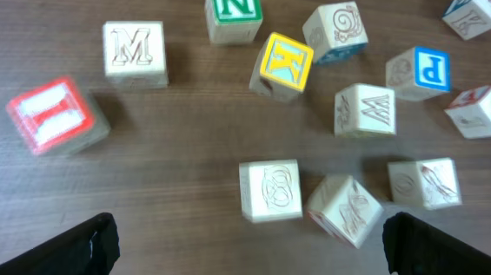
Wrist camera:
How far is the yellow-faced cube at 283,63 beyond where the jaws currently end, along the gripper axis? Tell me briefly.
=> 101 mm or so.
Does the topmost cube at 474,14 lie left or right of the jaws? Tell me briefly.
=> Easy: right.
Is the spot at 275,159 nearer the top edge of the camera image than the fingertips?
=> Yes.
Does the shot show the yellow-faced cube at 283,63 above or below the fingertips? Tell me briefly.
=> In the shot, the yellow-faced cube at 283,63 is above the fingertips.
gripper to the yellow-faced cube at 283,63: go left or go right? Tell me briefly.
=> I'm going with right.
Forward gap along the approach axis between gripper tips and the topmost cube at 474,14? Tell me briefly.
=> 175 mm forward.
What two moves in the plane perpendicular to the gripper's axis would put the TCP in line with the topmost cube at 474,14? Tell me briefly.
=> Go 179 mm right and 56 mm up.
